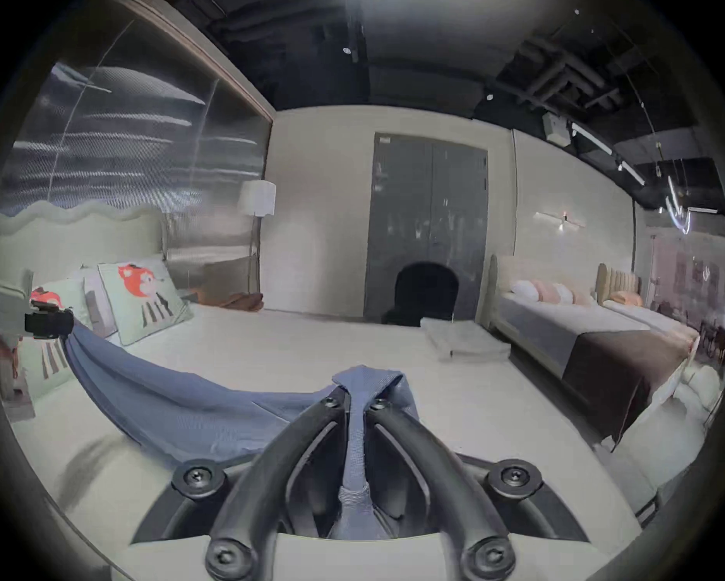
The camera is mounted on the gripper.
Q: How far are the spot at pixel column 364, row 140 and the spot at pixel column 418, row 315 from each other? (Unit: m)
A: 2.14 meters
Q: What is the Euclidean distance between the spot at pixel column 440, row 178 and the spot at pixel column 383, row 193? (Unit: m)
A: 0.72 meters
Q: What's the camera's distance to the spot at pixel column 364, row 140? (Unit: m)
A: 2.27 meters
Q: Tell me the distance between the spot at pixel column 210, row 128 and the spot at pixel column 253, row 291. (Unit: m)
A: 1.91 meters
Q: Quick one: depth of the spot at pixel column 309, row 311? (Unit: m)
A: 2.69 meters
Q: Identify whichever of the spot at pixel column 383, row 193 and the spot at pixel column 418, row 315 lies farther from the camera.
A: The spot at pixel column 383, row 193
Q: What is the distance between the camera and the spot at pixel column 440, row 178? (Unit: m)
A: 2.30 meters
